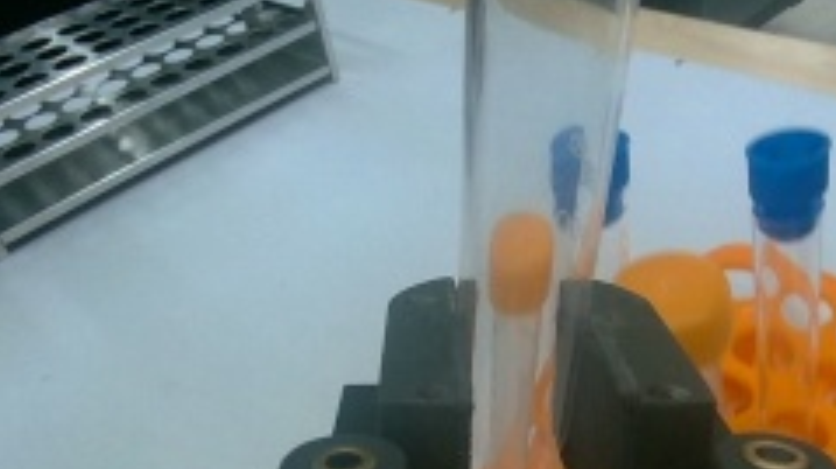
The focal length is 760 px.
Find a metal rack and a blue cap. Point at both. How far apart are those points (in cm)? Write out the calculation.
Metal rack: pixel (33, 120), depth: about 41.3 cm
Blue cap: pixel (785, 152), depth: about 15.4 cm
Difference across the image: about 31.0 cm
Depth difference = 41.3 - 15.4 = 25.9 cm
Distance = sqrt(difference across the image^2 + depth difference^2) = sqrt(31.0^2 + 25.9^2) = 40.4 cm
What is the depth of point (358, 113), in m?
0.474
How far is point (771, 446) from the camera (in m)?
0.076
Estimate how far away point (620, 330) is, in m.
0.091
